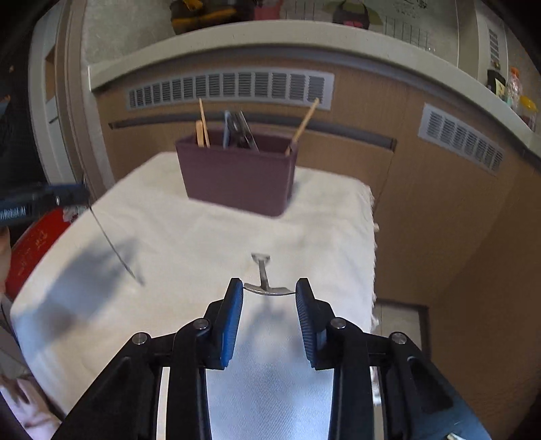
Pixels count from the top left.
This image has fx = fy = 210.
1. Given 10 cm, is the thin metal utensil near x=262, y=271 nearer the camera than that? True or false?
false
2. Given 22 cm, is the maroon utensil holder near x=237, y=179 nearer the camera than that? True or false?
false
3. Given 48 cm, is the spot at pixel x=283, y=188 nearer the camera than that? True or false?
true
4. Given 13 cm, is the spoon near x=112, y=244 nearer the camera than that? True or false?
false
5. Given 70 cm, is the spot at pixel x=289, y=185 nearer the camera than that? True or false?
true
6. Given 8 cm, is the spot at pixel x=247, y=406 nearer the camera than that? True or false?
false
